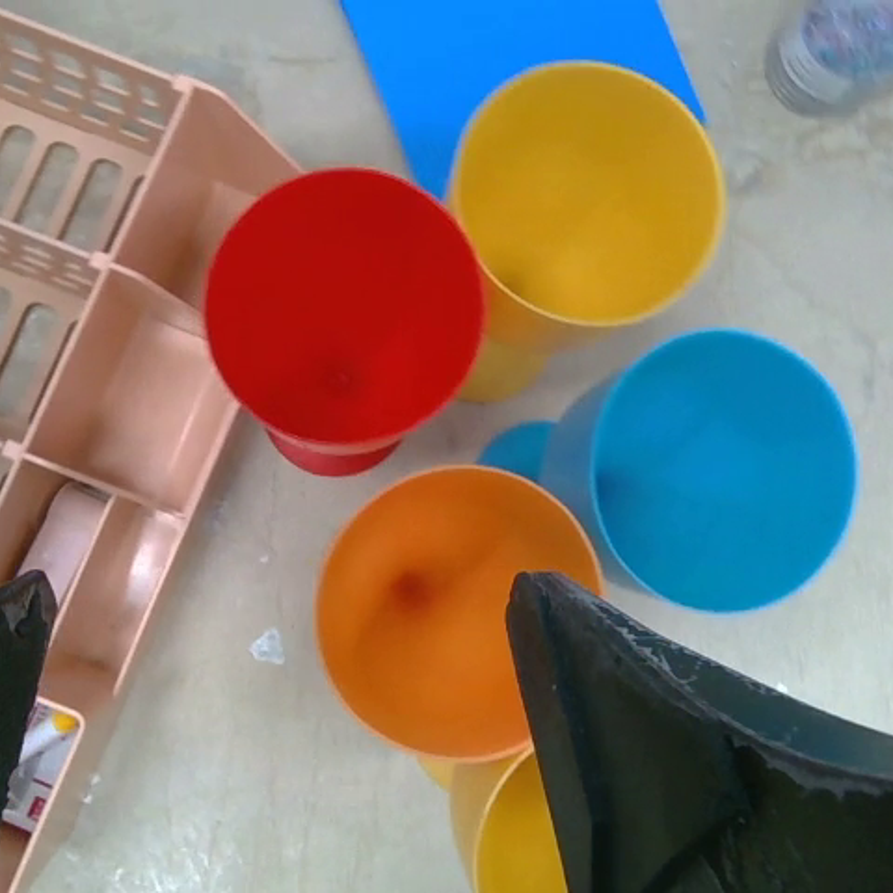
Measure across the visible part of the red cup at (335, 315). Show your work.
True size ≈ 8.3 cm
Endpoints: (236, 398), (453, 220)
Size in the image = sqrt((453 - 236)^2 + (398 - 220)^2) = 281 px
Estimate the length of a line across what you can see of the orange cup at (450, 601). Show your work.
True size ≈ 8.4 cm
Endpoints: (385, 738), (512, 475)
Size in the image = sqrt((512 - 385)^2 + (738 - 475)^2) = 292 px
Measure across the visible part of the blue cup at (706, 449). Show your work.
True size ≈ 8.7 cm
Endpoints: (602, 564), (794, 353)
Size in the image = sqrt((794 - 602)^2 + (564 - 353)^2) = 285 px
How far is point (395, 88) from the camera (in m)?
0.409
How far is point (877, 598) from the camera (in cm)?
39.9
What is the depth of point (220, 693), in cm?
37.9
